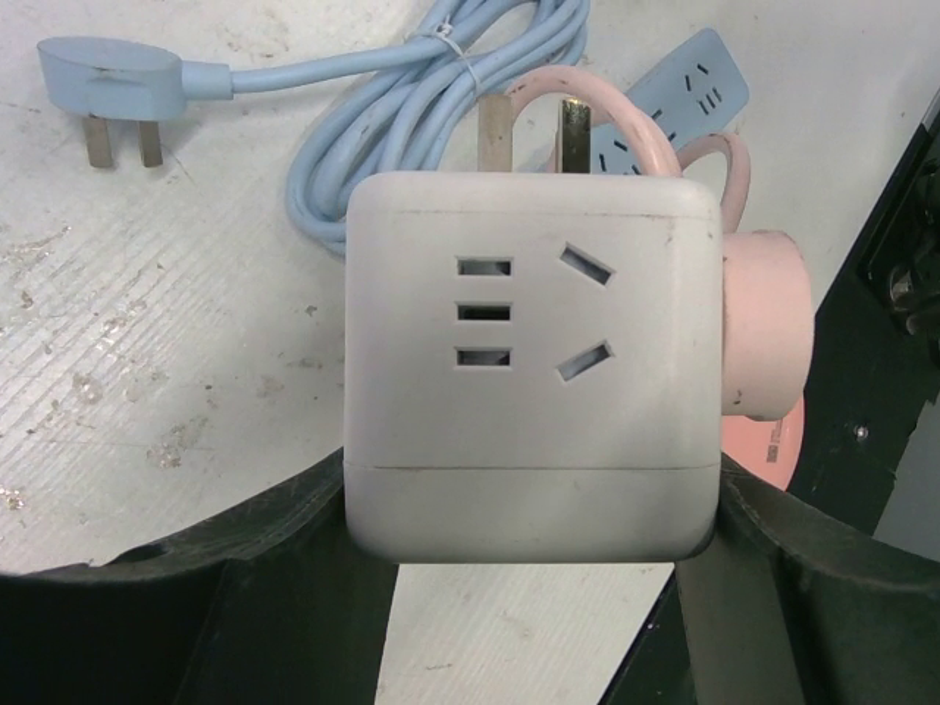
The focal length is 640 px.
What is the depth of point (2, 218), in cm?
19.6
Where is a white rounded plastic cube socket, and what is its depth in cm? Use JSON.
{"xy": [535, 279], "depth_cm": 9.0}
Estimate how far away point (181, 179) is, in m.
0.222
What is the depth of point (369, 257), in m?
0.089
